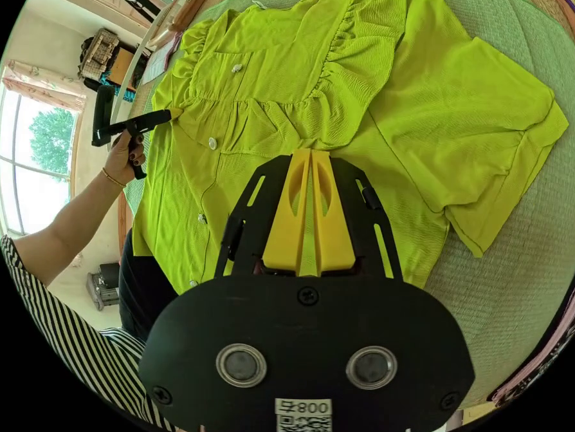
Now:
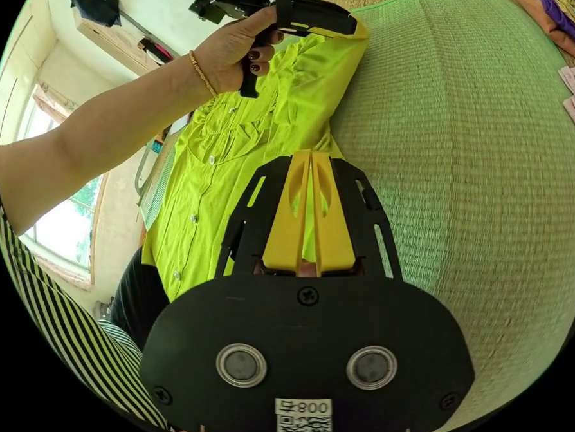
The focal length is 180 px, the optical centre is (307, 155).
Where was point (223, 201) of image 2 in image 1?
hidden
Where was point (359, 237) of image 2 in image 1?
on the gripper
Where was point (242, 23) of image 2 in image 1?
moved
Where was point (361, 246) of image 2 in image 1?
on the gripper
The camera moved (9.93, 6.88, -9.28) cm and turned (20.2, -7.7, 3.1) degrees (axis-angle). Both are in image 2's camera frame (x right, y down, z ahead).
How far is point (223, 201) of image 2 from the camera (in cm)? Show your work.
Same point in image 1: hidden, so can't triangulate
Depth by eye ~ 28.1 cm
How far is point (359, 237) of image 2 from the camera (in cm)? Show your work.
Same point in image 1: it moves with the camera, so can't triangulate
Depth by eye ~ 6.7 cm
